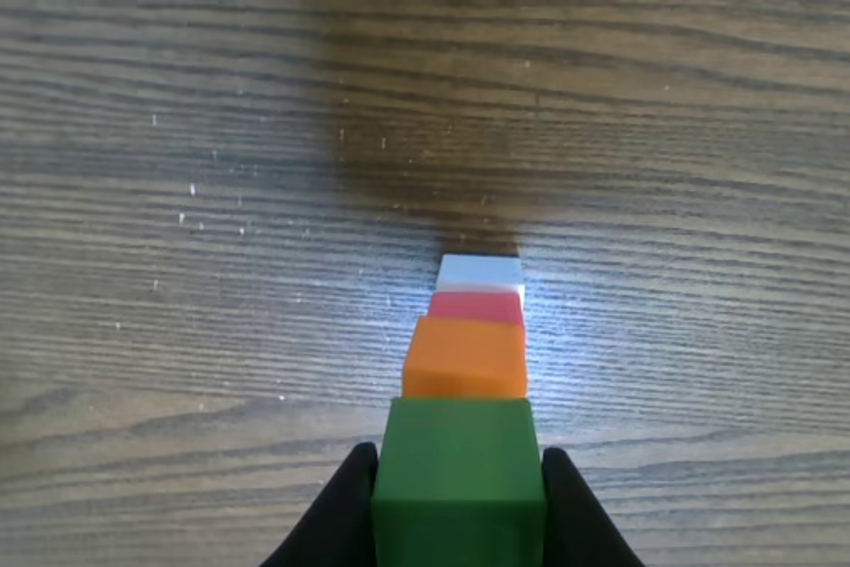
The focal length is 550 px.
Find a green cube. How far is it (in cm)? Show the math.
Location: (456, 505)
Endpoints: (373, 501), (544, 501)
Size in the image = 544 - 373 = 171 px
Actual size ~ 2.3 cm
Distance from the camera = focal length * actual size / size in the image = 550 * 2.3 / 171 = 7.4 cm
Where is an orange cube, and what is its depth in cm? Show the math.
Location: (465, 363)
Endpoints: (408, 356), (524, 358)
Size in the image = sqrt((524 - 408)**2 + (358 - 356)**2) = 116 px
Actual size ~ 2.5 cm
Distance from the camera = focal length * actual size / size in the image = 550 * 2.5 / 116 = 11.9 cm
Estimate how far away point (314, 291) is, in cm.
19.1
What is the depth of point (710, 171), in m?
0.169
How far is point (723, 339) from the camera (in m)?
0.190
